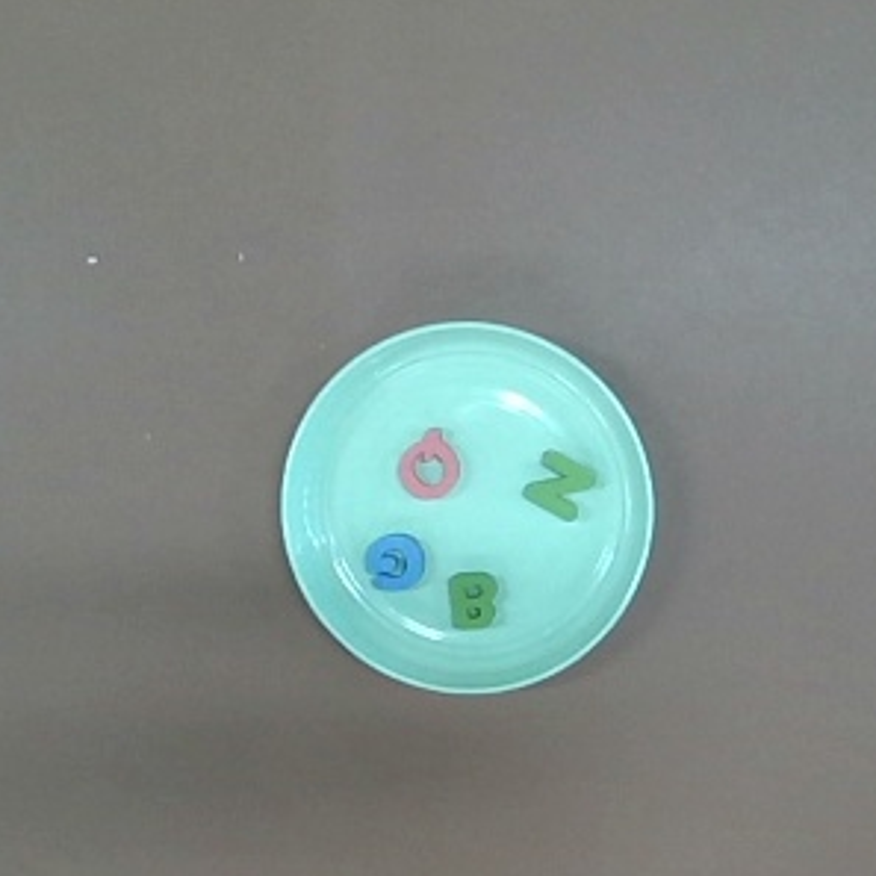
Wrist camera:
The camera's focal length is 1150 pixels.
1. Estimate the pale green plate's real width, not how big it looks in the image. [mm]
about 202 mm
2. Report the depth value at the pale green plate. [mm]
about 631 mm
